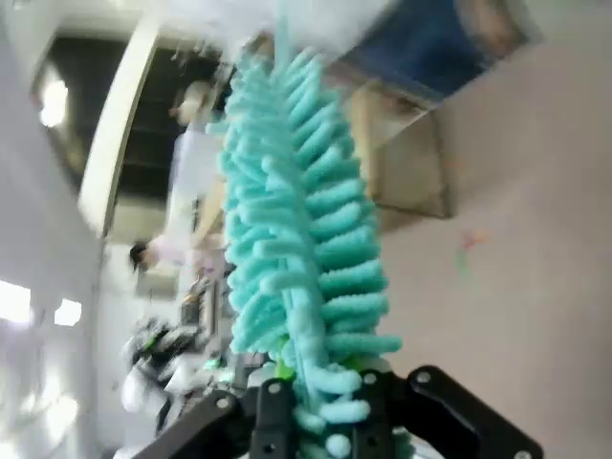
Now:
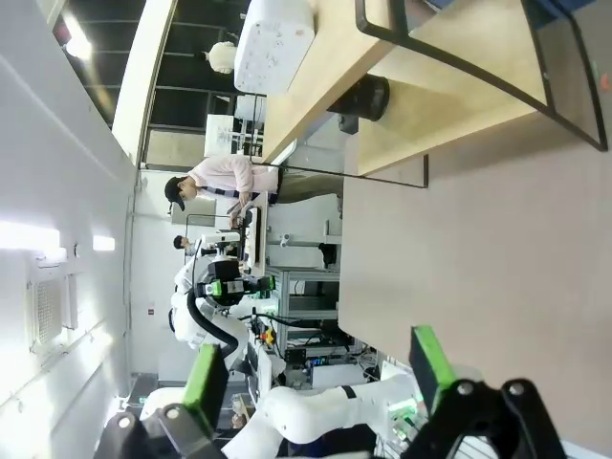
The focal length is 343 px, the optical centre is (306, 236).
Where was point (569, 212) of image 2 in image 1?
[424, 274]
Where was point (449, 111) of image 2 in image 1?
hidden
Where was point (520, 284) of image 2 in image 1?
[396, 333]
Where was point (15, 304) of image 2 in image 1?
out of view
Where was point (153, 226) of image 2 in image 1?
[115, 301]
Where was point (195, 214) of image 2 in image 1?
[156, 291]
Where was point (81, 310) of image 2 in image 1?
[48, 379]
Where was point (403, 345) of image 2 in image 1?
hidden
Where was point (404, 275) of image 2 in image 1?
hidden
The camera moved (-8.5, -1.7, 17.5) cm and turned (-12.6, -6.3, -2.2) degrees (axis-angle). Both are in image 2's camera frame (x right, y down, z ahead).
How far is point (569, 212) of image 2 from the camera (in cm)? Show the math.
Same point in image 1: (424, 274)
Lens distortion: too large to triangulate
Depth: about 35.7 cm
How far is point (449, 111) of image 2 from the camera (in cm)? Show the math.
Same point in image 1: hidden, so can't triangulate
Depth: about 37.3 cm
